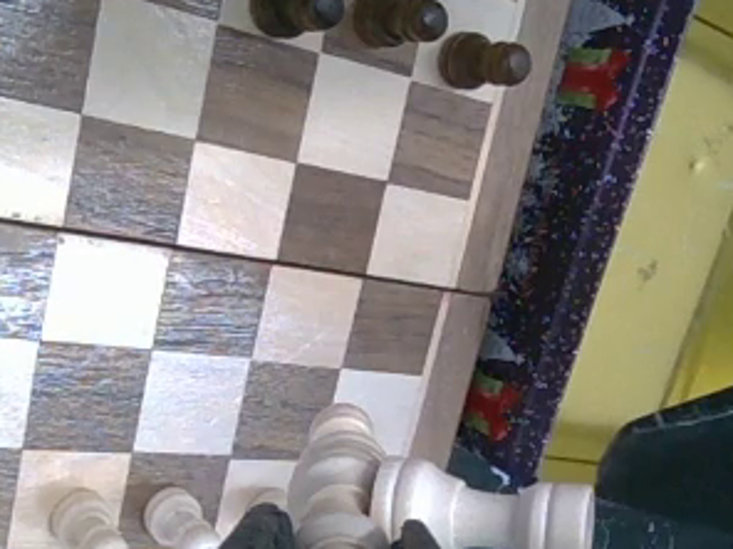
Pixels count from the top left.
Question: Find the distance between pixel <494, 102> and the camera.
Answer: Around 13.1 in.

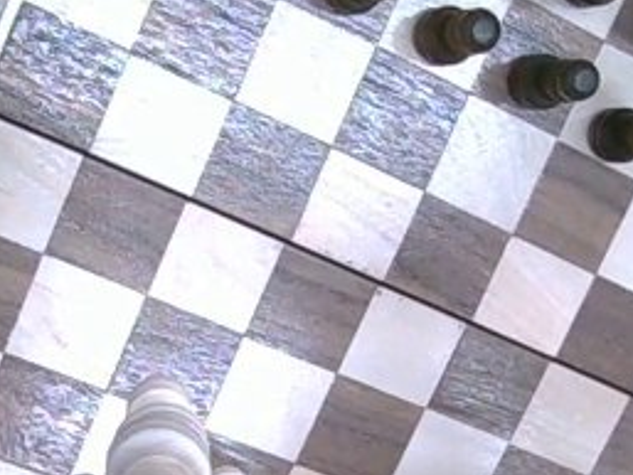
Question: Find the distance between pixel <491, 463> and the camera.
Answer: Around 13.1 in.

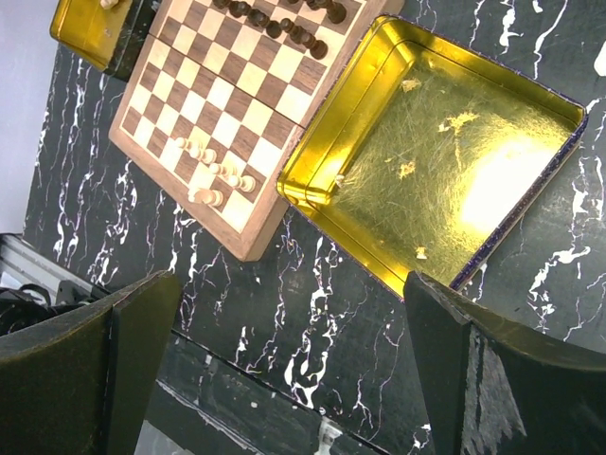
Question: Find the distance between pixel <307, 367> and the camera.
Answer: Around 15.4 in.

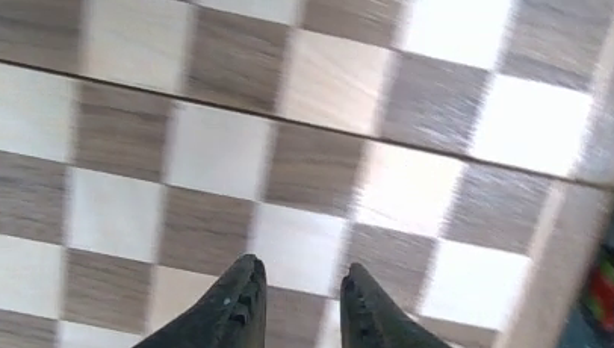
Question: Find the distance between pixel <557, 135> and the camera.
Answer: Around 8.0 in.

